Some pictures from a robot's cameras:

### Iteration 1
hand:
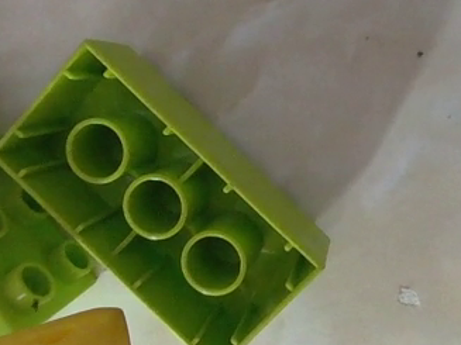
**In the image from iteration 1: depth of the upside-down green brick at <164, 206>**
Approximately 12.3 centimetres

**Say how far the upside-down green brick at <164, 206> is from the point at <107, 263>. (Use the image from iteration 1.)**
Approximately 1.7 centimetres


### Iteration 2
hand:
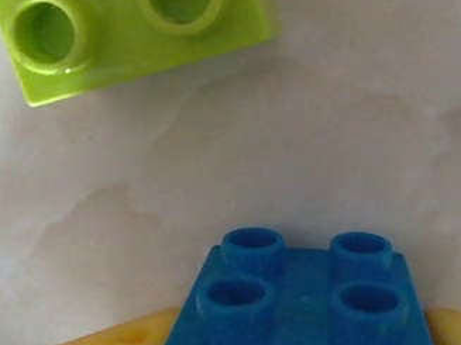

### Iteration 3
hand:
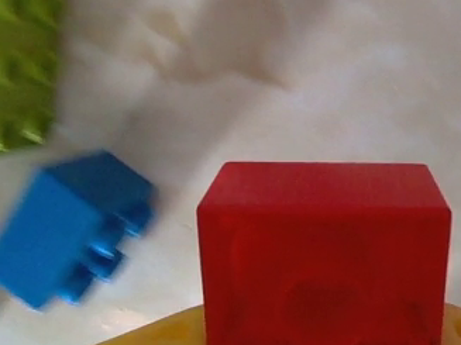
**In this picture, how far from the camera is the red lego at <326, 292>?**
Approximately 6.2 centimetres

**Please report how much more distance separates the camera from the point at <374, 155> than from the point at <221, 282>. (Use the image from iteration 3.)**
Approximately 8.2 centimetres

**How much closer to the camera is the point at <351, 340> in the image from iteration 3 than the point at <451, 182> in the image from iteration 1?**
5.6 centimetres

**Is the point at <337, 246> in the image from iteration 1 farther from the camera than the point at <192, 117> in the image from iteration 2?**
Yes

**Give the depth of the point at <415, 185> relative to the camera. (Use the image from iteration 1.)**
Approximately 12.1 centimetres

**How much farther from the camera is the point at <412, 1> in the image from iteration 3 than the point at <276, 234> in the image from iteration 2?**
5.0 centimetres

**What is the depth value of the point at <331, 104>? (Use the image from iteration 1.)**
Approximately 12.3 centimetres

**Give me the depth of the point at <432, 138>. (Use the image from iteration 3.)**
Approximately 14.1 centimetres

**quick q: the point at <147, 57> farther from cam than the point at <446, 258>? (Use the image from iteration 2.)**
No

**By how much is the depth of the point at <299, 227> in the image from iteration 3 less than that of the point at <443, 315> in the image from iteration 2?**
2.4 centimetres

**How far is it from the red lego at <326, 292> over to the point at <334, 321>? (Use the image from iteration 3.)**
Approximately 0.4 centimetres

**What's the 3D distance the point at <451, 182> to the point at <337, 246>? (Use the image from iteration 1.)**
Approximately 3.0 centimetres

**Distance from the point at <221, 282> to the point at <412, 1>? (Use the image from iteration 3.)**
Approximately 10.3 centimetres

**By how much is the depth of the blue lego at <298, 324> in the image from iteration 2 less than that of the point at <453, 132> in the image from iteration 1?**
4.4 centimetres

